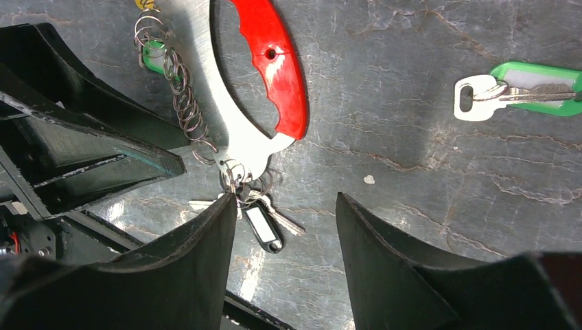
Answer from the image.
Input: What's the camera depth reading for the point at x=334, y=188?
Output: The depth is 8.2 inches.
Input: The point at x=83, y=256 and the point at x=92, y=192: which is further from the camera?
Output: I think the point at x=83, y=256.
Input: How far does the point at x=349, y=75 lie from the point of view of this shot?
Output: Maybe 7.3 inches.
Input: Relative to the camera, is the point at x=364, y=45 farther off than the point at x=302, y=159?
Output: Nope.
